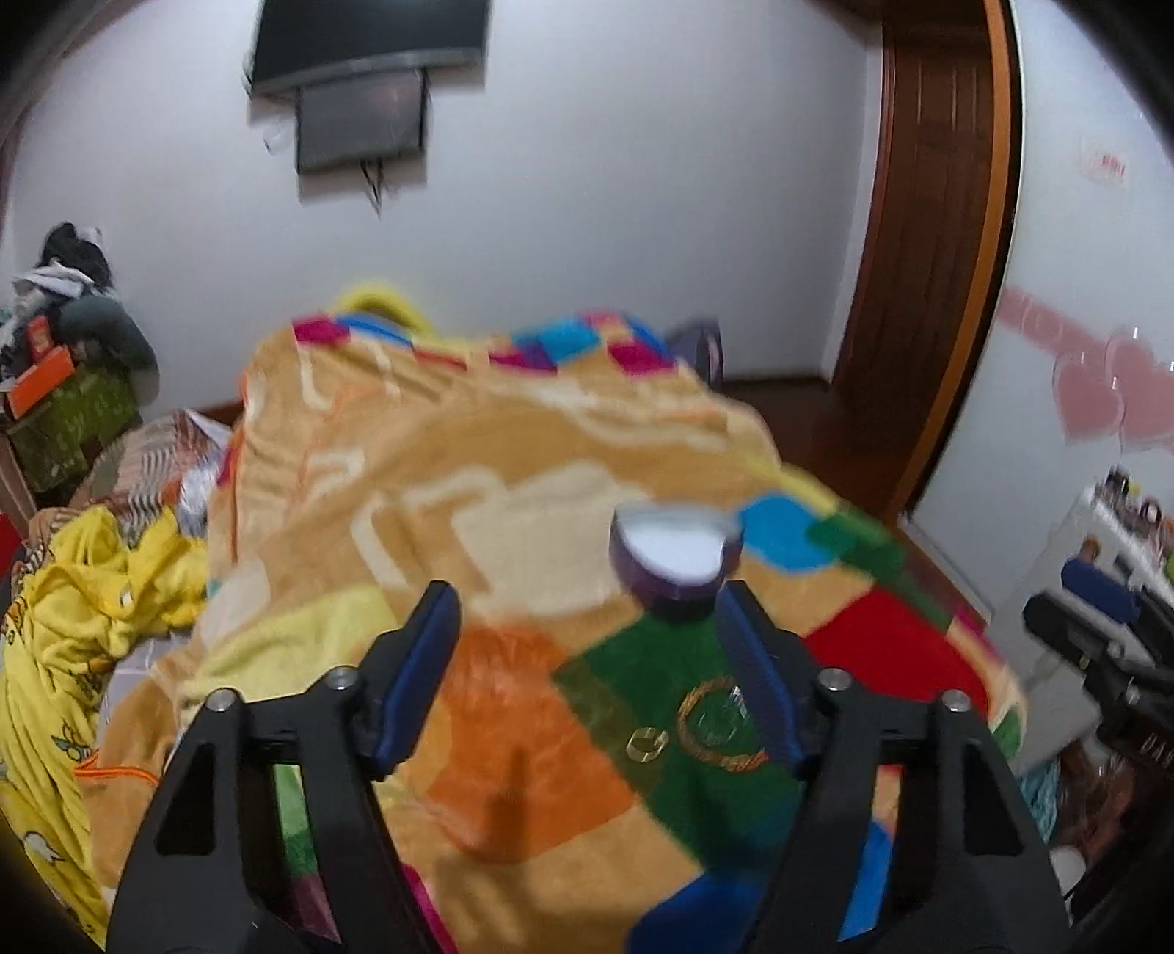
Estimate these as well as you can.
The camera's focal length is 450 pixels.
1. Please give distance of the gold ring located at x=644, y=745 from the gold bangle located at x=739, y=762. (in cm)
Approximately 5.3 cm
